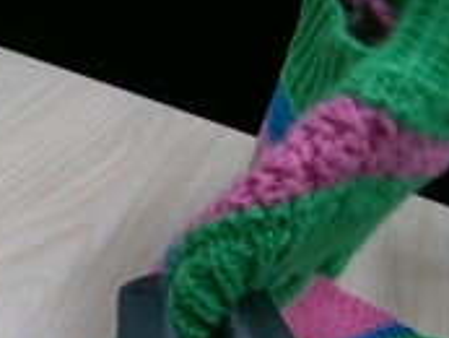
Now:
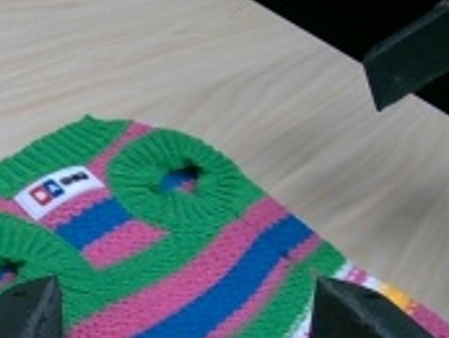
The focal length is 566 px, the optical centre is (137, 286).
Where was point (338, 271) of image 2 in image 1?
hidden
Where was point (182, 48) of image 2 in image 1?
out of view
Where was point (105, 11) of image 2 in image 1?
out of view
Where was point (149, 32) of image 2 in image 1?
out of view
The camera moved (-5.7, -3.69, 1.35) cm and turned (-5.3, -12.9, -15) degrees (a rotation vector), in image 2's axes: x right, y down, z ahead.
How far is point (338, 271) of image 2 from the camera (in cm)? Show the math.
Same point in image 1: hidden, so can't triangulate
Estimated depth ≈ 24.2 cm
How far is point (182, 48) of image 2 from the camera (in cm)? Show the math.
Same point in image 1: out of view, so can't triangulate
Estimated depth ≈ 36.9 cm
